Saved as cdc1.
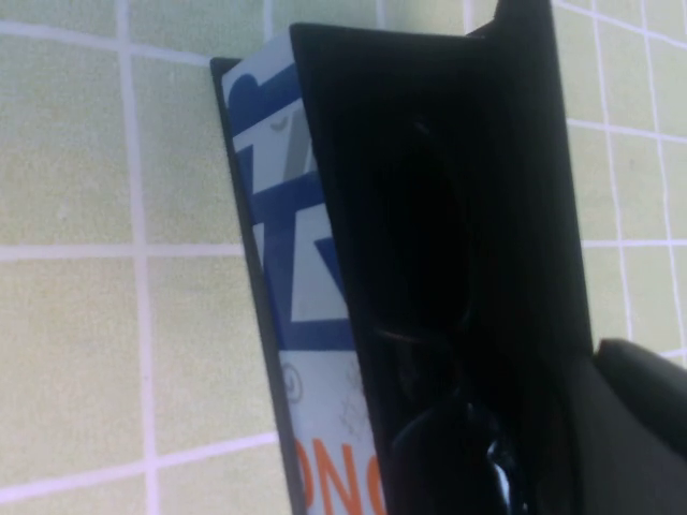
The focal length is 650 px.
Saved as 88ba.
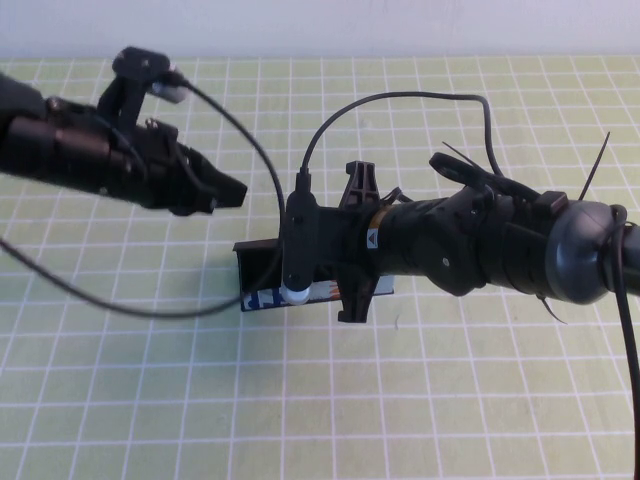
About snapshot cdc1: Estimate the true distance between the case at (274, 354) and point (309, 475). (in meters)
0.030 m
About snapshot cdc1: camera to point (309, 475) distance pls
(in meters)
0.157 m
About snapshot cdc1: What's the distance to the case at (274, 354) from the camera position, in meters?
0.163 m
